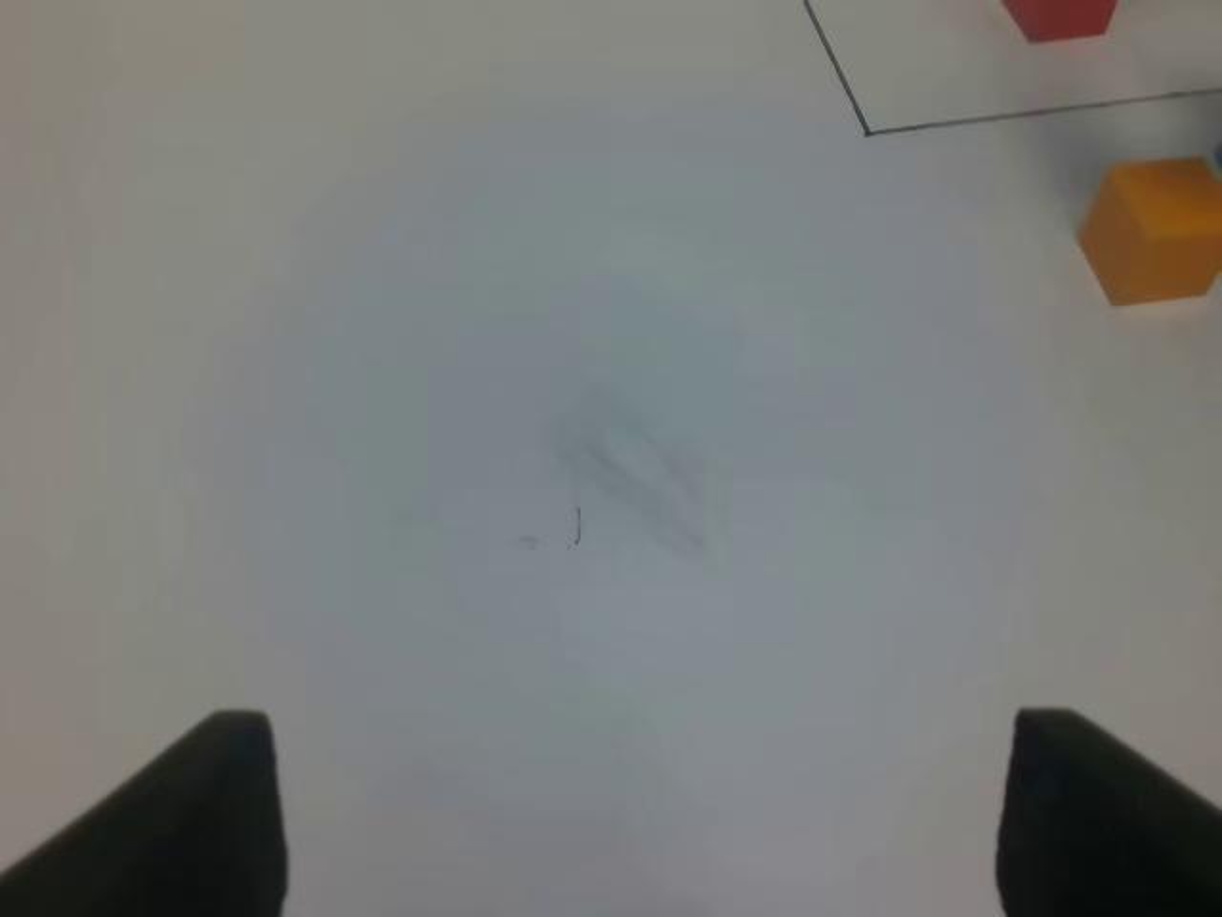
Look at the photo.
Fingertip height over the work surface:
23.1 cm
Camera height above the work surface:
35.1 cm
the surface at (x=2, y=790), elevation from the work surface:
0.0 cm
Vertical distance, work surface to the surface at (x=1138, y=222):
3.5 cm
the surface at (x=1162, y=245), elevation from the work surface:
3.2 cm
